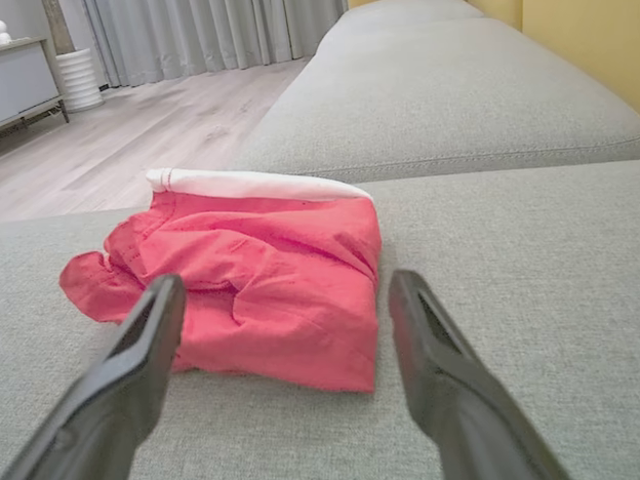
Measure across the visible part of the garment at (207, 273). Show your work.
Actual span ~ 15.2 cm
Edges: (69, 262), (375, 288)
Span in the image = sqrt((375 - 69)**2 + (288 - 262)**2) = 307 px
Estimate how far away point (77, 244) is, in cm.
43.8
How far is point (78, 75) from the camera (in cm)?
322.9
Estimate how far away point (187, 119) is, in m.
2.530
